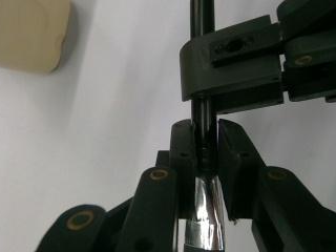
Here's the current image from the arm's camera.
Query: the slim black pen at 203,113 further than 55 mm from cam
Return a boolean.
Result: True
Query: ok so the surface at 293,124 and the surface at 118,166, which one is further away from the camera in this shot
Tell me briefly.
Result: Looks like the surface at 118,166.
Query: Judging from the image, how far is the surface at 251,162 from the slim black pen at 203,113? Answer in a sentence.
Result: I get 28 mm.
